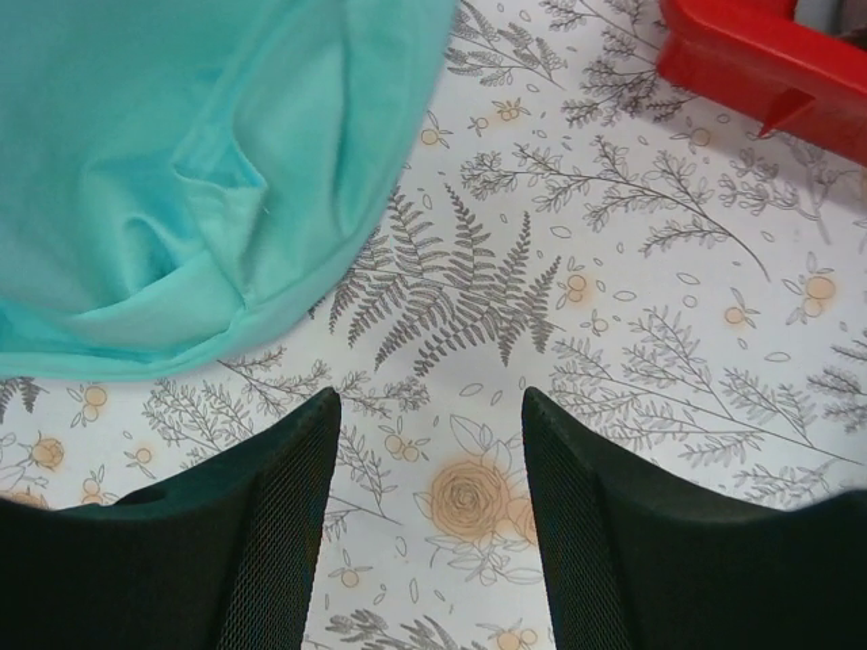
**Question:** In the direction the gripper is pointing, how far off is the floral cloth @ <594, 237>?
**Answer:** 12.6 cm

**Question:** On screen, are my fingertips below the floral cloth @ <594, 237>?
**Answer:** Yes

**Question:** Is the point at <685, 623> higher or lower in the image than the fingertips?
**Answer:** Lower

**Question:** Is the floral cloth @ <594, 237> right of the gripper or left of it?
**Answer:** Right

